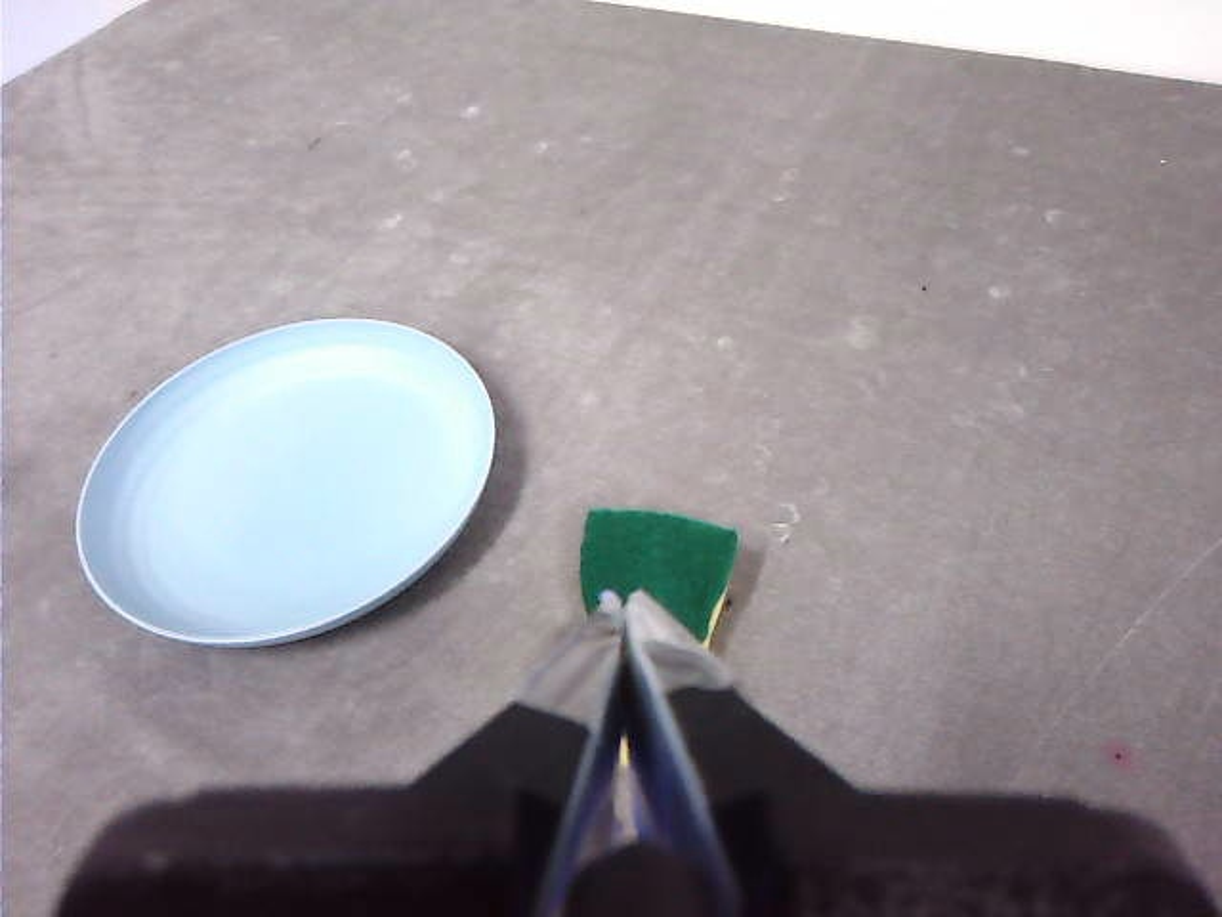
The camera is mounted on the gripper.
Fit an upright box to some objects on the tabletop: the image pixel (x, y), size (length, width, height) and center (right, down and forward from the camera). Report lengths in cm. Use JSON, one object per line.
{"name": "light blue plate", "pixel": [285, 484], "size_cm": [18.9, 18.7, 2.3], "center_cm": [-16.0, 0.7, 43.8]}

